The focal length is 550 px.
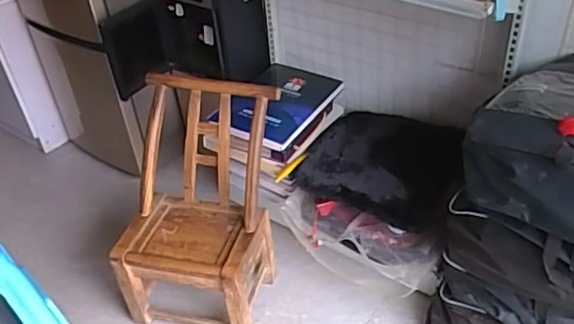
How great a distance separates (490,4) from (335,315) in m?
1.069

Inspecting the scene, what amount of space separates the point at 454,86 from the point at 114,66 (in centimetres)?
120.3

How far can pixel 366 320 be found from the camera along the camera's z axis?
1753 millimetres

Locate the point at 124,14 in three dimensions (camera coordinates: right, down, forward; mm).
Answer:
(-608, -553, 2071)

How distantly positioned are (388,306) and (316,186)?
0.453 metres

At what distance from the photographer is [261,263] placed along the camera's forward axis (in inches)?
71.77

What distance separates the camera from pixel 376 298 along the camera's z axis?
178.0 centimetres

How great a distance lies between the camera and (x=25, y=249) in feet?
7.028

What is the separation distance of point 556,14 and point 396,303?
3.240ft

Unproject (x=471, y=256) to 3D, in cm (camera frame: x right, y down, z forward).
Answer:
(47.8, 24.4, 140.5)

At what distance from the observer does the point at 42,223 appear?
2194 millimetres

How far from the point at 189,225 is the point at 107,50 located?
74.9cm

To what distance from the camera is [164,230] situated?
66.57 inches

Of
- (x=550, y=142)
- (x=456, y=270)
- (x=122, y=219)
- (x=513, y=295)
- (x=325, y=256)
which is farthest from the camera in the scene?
(x=122, y=219)

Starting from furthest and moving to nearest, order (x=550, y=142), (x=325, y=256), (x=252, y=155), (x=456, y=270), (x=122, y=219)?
(x=122, y=219) > (x=325, y=256) > (x=252, y=155) > (x=456, y=270) > (x=550, y=142)

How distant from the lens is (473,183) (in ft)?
4.204

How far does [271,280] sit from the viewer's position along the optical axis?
1885mm

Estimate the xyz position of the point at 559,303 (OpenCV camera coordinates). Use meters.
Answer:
(0.611, 0.317, 1.207)

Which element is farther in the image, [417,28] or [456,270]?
[417,28]

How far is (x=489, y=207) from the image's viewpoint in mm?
1264

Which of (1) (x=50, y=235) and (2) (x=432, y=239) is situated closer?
(2) (x=432, y=239)

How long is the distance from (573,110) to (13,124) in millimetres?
2352
